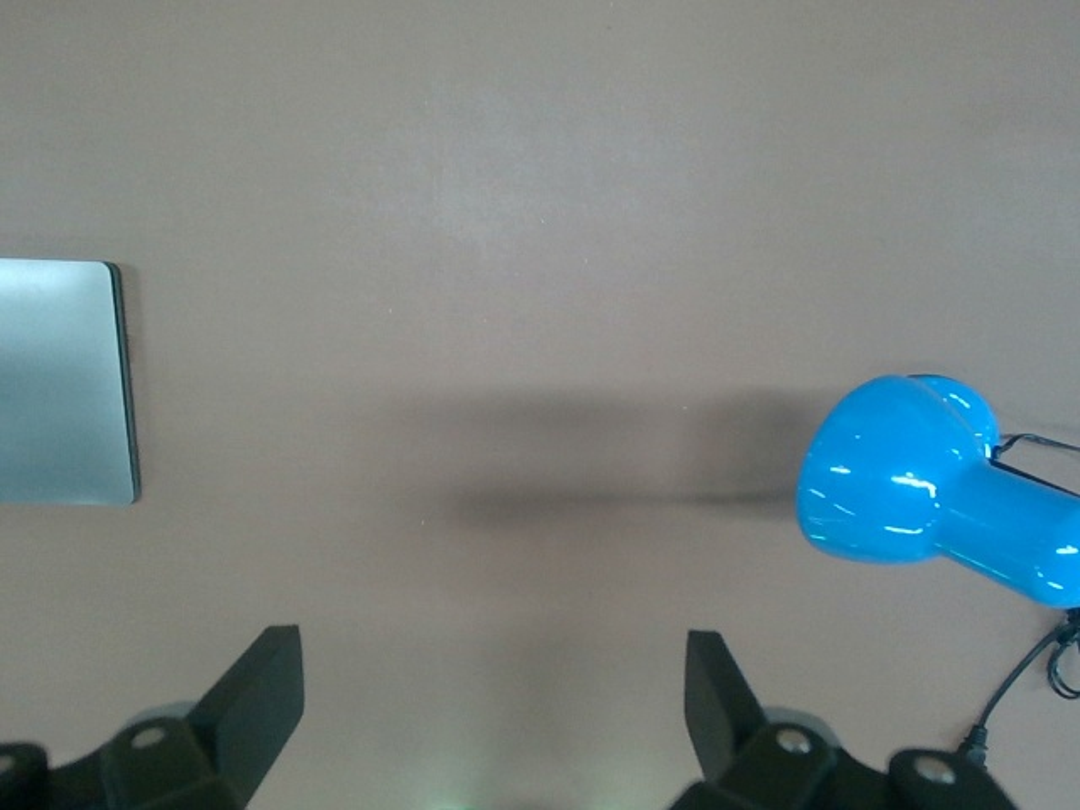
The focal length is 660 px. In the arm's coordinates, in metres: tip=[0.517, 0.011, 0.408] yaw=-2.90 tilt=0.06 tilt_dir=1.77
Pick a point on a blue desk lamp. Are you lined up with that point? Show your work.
Blue desk lamp: at (939, 488)
Going straight down, the gripper lands at: (527, 395)
Gap right in the image ≈ 0.212 m
Gap up in the image ≈ -0.013 m
Image right, in the arm's axes = (cos(yaw), sin(yaw)) = (cos(-2.90), sin(-2.90)) = (-0.971, -0.239)
Image up, in the arm's axes = (-sin(yaw), cos(yaw)) = (0.239, -0.971)
Move = gap right · image right + gap up · image up = 0.212 · (-0.971, -0.239) + (-0.013) · (0.239, -0.971) = (-0.209, -0.038) m
Goal = tip + move = (0.517, 0.011) + (-0.209, -0.038) = (0.308, -0.027) m
Distance to move = √((-0.209)² + (-0.038)²) = 0.212 m
Lined up (within 0.02 m)? 0.212 ≥ 0.02, so no
